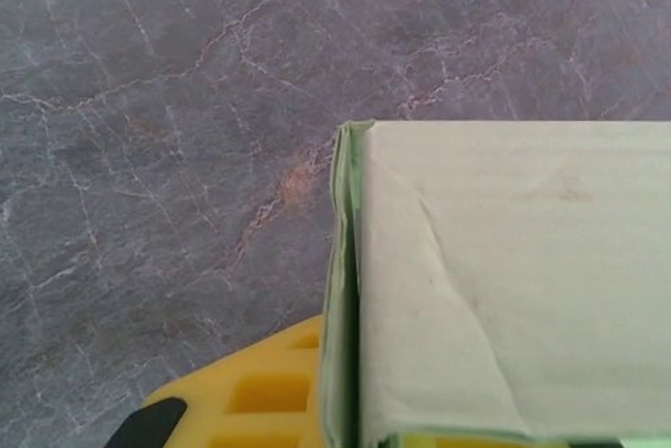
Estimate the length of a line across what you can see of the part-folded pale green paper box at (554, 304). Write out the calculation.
Real size ≈ 3.5 cm
Opposite edges: (554, 122), (554, 438)
Size in pixels = 438 - 122 = 316 px
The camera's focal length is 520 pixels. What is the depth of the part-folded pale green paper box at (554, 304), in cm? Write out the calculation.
Depth = focal length · real size / size in pixels = 520 · 3.5 / 316 = 5.8 cm
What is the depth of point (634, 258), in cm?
5.7
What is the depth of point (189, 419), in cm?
5.9
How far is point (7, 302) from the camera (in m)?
0.119
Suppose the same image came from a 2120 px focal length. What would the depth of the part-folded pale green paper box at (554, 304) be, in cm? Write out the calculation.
Depth = focal length · real size / size in pixels = 2120 · 3.5 / 316 = 23.5 cm
